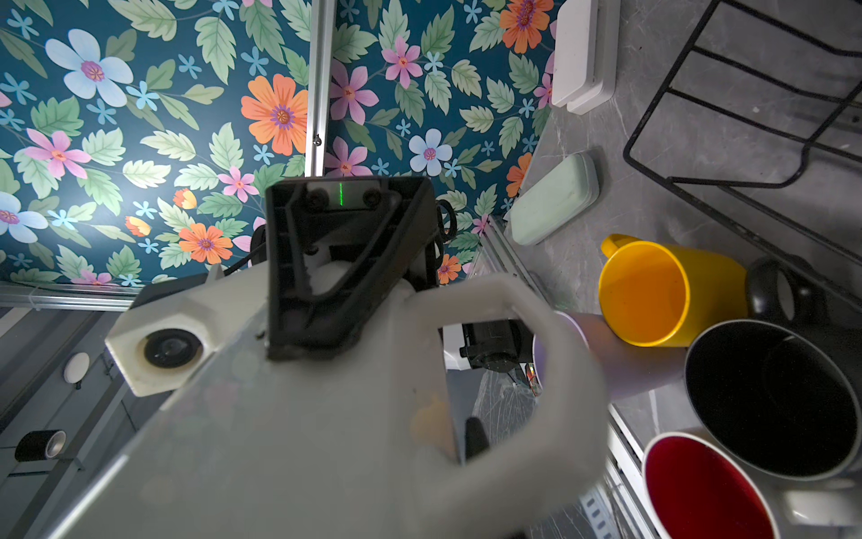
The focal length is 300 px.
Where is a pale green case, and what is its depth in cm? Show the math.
Pixel: (561, 195)
Edge pixels: (512, 236), (594, 167)
Size in pixels = sqrt((594 - 512)^2 + (236 - 167)^2) = 107 px
Actual size ≈ 16.4 cm
Depth = focal length * actual size / size in pixels = 300 * 16.4 / 107 = 46.0 cm
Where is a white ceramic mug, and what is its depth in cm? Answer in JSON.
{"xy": [710, 498], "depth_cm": 24.5}
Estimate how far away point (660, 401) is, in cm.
31.9
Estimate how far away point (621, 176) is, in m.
0.389
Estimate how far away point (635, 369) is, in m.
0.260
